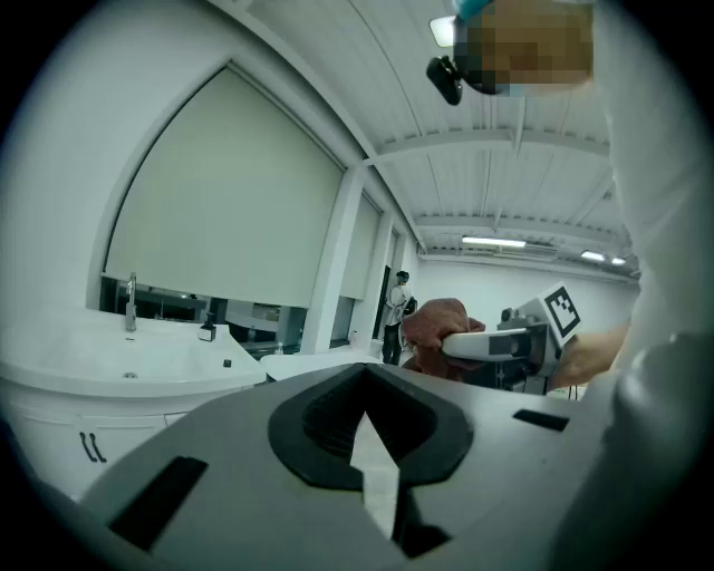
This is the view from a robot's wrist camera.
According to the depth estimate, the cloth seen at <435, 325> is 0.2 m from the camera.
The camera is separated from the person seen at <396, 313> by 2.5 m.
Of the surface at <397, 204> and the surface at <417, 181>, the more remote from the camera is the surface at <397, 204>.
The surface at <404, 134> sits 1.4 m from the camera.
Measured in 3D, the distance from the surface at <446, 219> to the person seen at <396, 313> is 1.9 m.
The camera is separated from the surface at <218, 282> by 0.9 m.
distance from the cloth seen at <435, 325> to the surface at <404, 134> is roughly 2.1 m
